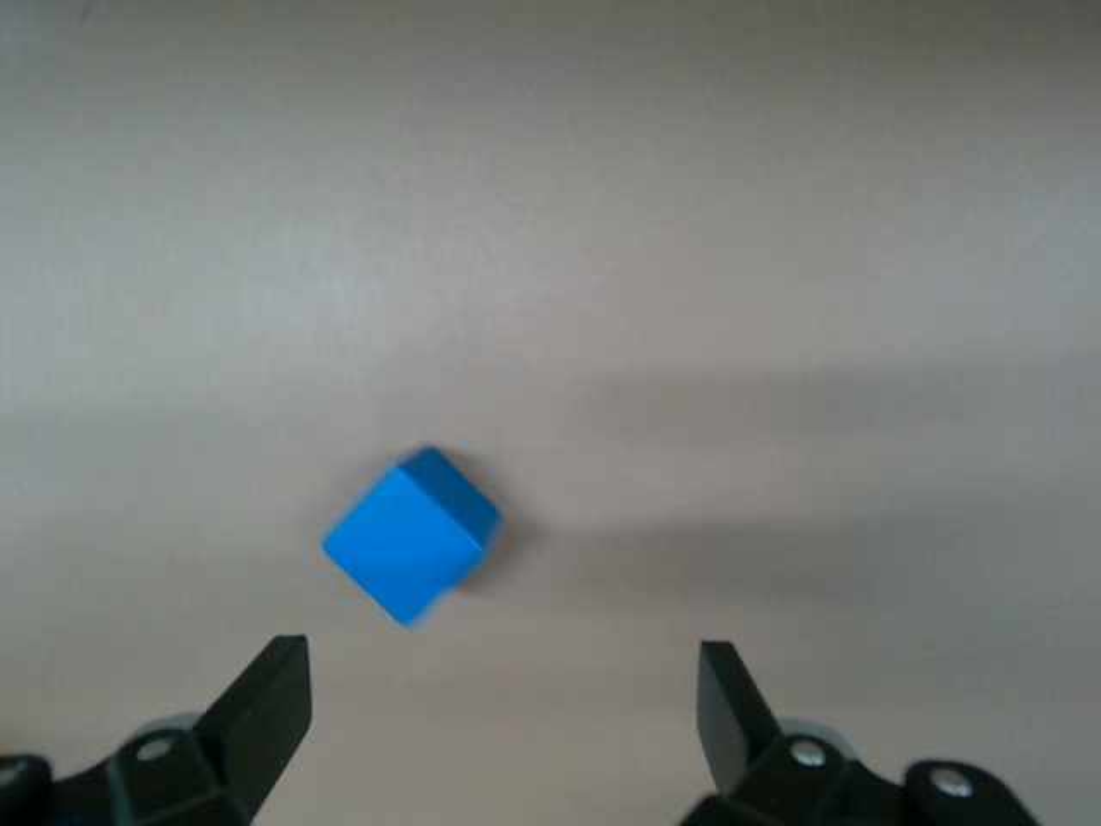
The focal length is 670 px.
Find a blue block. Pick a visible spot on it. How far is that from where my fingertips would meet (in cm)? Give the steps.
Where the fingertips would meet: pixel (511, 658), depth ~ 16.4 cm
Blue block: pixel (422, 525), depth ~ 26.5 cm
Ahead = object depth - fingertip depth = 26.5 - 16.4 = 10.1 cm
Right of the fingertips ~ -4.2 cm
Down from the fingertips ~ -1.6 cm
Straight-line distance = sqrt(ahead**2 + right**2 + down**2) = sqrt(10.1**2 + (-4.2)**2 + (-1.6)**2) = 11.1 cm
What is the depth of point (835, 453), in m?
0.301
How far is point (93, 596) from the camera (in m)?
0.330
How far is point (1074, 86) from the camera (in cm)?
27.7
